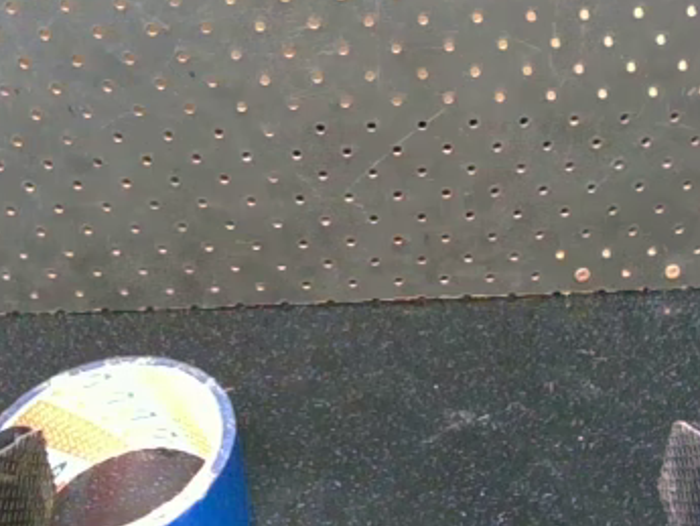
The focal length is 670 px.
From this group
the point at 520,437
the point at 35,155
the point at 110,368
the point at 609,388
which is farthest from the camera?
the point at 35,155

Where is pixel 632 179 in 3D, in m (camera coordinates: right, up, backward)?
(0.146, 0.043, -0.341)

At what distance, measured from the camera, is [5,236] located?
36.0cm

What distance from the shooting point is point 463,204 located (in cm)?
34.8

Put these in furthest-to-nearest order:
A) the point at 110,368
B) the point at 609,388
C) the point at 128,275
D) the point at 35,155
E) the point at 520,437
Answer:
1. the point at 128,275
2. the point at 35,155
3. the point at 609,388
4. the point at 520,437
5. the point at 110,368

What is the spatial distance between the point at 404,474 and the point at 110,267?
19.8 cm

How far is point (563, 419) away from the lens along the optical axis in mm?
300

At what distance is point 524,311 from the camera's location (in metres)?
0.365

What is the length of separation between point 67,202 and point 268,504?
0.190 meters

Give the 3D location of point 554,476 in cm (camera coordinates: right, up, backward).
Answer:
(8.4, -8.7, -27.5)

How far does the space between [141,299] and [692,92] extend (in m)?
0.310

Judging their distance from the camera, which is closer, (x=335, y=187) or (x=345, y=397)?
(x=345, y=397)

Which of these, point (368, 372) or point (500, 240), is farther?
point (500, 240)

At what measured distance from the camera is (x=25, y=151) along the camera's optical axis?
1.102 feet

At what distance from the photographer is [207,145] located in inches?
13.12

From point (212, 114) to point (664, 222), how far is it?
243 millimetres

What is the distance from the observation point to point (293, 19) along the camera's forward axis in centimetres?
30.3

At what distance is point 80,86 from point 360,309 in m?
0.184

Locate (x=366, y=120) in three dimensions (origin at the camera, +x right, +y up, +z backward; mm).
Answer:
(8, 70, -326)

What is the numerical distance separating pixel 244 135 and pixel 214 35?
0.164ft

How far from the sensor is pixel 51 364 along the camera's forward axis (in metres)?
0.349

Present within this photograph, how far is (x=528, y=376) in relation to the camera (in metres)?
0.324

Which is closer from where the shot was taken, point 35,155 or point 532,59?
point 532,59
